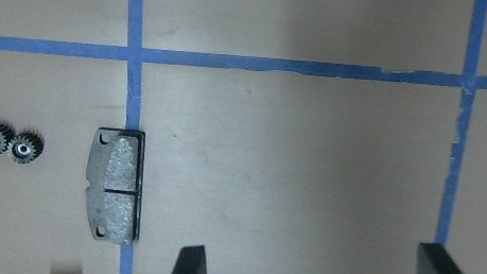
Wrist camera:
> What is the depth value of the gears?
That's 36 centimeters.
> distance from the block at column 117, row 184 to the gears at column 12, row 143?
They're about 8 centimeters apart.
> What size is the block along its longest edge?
Somewhere around 9 centimeters.
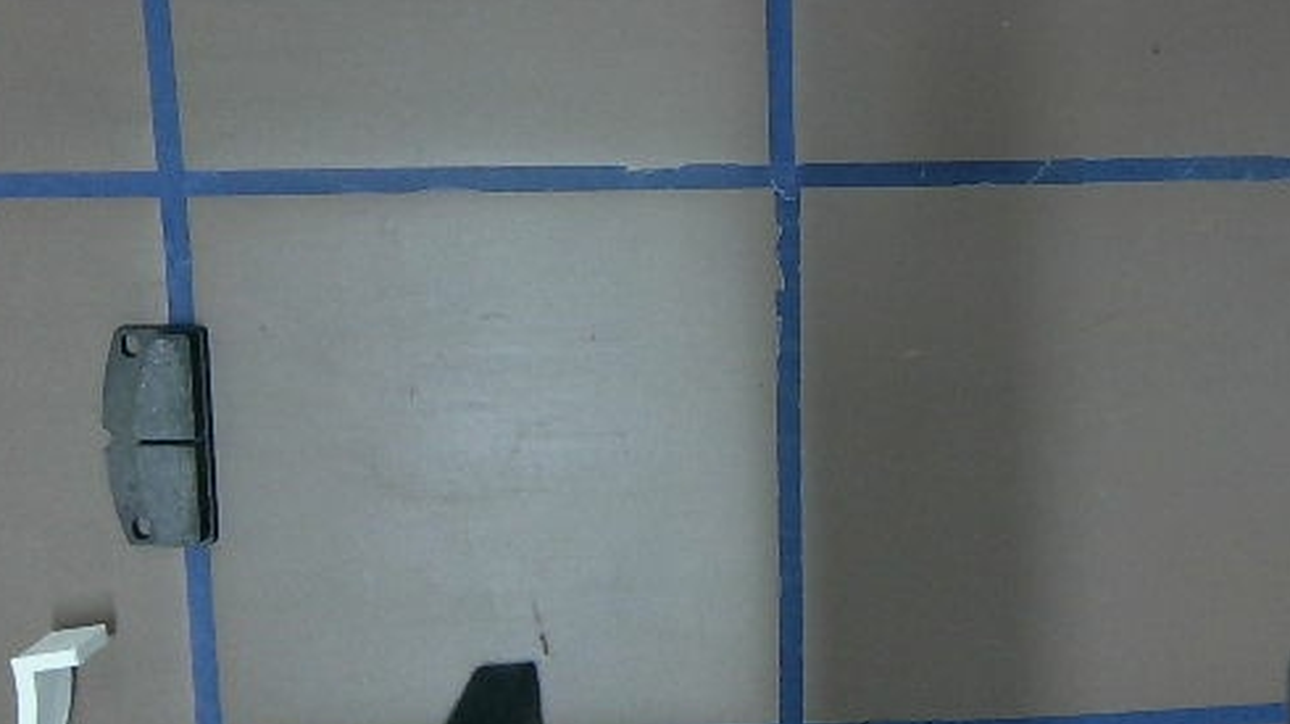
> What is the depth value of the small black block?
That's 48 centimeters.
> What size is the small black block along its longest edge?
Somewhere around 9 centimeters.
